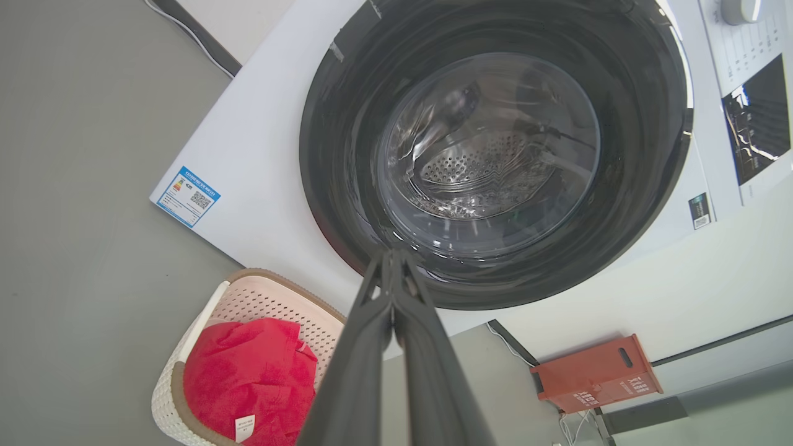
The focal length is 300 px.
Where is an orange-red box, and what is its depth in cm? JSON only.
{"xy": [595, 371], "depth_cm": 127.7}
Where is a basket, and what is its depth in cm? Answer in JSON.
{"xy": [261, 300], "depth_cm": 46.9}
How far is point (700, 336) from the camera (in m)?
1.275
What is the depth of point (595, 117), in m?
0.351
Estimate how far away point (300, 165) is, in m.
0.407
